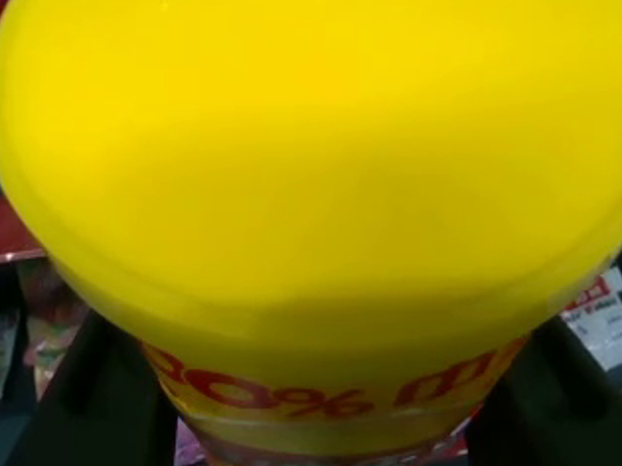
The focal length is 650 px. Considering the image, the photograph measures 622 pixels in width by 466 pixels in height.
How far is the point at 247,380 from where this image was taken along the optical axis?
0.059 meters

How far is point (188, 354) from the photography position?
0.190 ft

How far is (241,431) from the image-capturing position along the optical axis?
7.4 cm

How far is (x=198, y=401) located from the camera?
0.230 feet

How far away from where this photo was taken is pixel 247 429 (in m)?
0.072

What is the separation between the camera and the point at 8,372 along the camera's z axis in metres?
0.749

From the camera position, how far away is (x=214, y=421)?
0.075 meters
